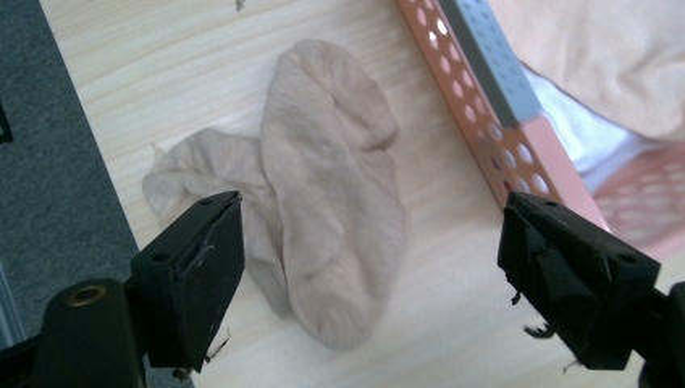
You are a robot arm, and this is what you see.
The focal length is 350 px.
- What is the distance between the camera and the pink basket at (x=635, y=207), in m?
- roughly 0.17 m
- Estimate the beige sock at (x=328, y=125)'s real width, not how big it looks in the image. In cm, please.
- roughly 7 cm
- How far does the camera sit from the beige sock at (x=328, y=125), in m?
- roughly 0.21 m
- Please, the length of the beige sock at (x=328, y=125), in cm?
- roughly 18 cm
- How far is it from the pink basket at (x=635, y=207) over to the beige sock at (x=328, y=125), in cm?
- roughly 16 cm
